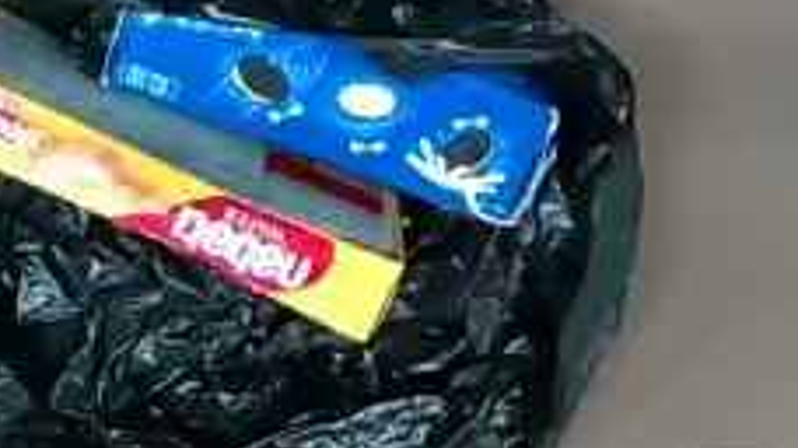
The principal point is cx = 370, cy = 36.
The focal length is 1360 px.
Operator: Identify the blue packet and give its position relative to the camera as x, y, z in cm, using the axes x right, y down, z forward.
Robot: (3.5, 4.0, 53.7)
